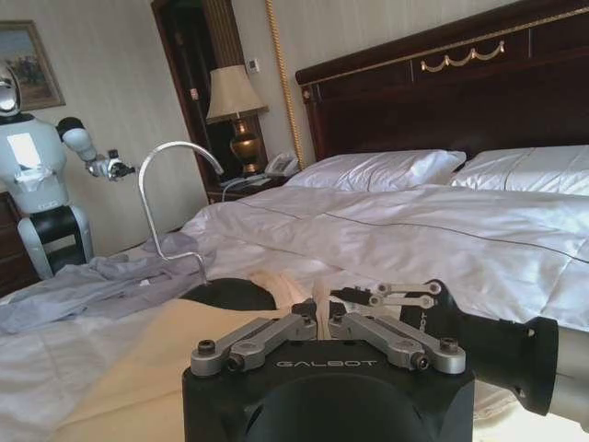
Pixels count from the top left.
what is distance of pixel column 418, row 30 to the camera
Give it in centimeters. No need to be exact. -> ~164 cm
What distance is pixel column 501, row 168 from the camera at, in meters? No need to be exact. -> ~1.21 m
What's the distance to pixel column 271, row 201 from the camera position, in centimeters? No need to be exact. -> ~152 cm
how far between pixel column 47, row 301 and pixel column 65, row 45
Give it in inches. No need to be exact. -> ~108 in
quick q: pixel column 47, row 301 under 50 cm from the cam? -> no
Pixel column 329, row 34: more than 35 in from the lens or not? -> yes
